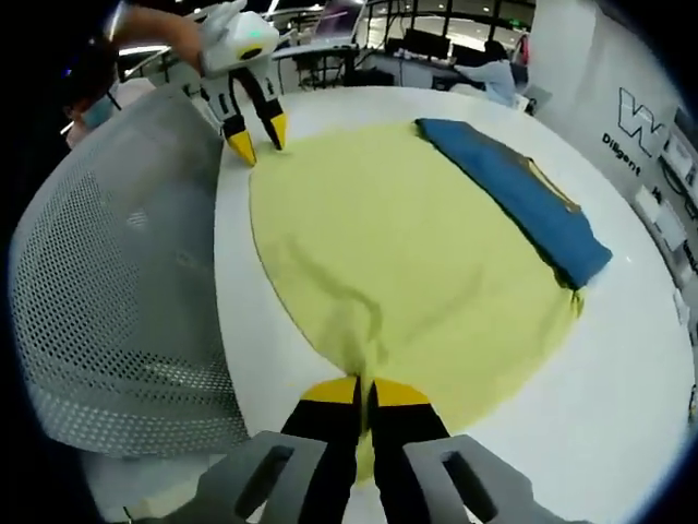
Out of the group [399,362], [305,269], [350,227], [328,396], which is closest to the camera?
[328,396]

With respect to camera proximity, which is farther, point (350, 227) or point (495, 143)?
point (495, 143)

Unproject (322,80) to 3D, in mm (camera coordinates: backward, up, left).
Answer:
(-2970, 3405, 698)

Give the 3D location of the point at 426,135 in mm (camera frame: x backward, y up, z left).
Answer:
(-287, 202, -95)

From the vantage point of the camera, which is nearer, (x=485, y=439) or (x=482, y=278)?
(x=485, y=439)

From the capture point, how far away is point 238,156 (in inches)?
9.85

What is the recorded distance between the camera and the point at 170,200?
0.163 m

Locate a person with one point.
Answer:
[496,71]

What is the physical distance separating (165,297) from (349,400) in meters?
0.149

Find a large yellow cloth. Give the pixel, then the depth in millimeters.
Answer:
[414,240], 177 millimeters

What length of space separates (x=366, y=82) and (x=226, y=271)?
9.015 feet

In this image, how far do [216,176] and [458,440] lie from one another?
34.9 cm

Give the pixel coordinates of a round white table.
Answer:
(633, 360)

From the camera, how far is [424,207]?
0.655ft

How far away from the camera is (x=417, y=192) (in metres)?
0.211

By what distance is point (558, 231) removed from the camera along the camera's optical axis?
19.4 cm

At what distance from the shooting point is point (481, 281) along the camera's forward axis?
16.0 cm

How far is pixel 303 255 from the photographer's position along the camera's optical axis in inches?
6.48

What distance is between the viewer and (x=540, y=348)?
0.129 m

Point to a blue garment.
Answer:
(513,191)

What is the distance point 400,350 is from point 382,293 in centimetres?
4.0
